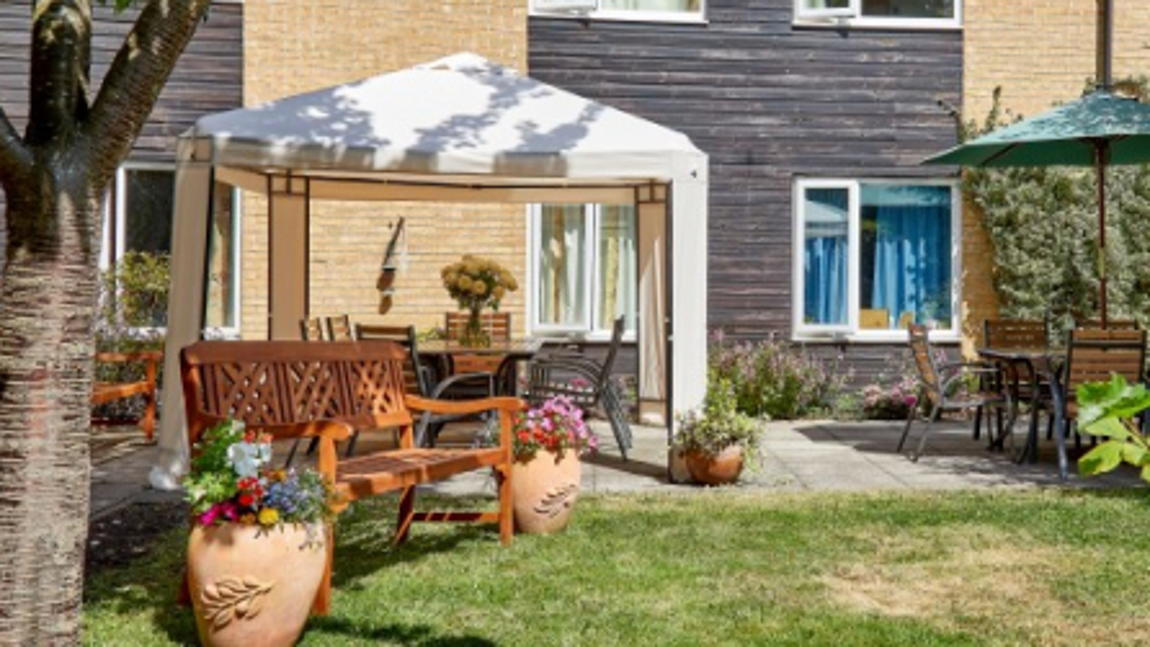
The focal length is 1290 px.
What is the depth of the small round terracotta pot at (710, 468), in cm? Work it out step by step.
Endpoints: (684, 465), (745, 458)
Actual size ≈ 40.3 cm
Apparent size = √((745 − 684)² + (465 − 458)²) = 61 px
Depth = focal length × actual size ÷ apparent size = 1290 × 40.3 ÷ 61 = 852.2 cm
